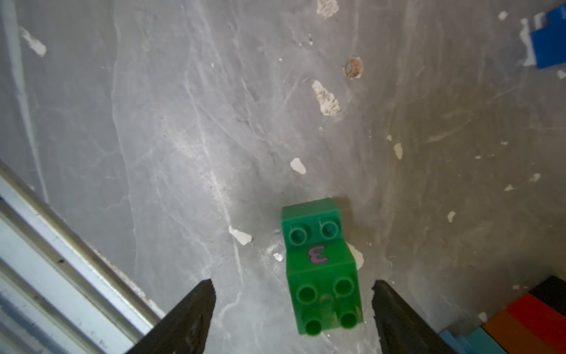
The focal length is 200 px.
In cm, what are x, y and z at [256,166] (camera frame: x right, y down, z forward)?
(-1.9, -0.6, 11.6)

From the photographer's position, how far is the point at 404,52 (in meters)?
0.107

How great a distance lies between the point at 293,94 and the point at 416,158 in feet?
0.263

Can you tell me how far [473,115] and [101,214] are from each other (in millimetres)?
225

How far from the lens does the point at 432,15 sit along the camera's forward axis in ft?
0.342

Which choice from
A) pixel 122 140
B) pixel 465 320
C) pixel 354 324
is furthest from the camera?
pixel 465 320

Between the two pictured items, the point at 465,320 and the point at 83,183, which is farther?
the point at 465,320

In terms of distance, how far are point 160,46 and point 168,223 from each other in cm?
9.1

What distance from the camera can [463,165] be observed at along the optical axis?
12.0 centimetres

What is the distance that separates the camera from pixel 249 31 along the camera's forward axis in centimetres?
10.3

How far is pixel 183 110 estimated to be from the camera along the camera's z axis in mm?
109

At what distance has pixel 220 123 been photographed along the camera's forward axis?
0.111 meters

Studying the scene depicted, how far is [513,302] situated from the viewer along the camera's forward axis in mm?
141

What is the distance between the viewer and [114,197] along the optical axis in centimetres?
11.7

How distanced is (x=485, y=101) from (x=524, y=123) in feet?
0.094

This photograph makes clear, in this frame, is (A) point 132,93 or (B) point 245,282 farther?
(B) point 245,282

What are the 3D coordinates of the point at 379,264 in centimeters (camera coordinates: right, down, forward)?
(6.0, 5.3, 13.2)
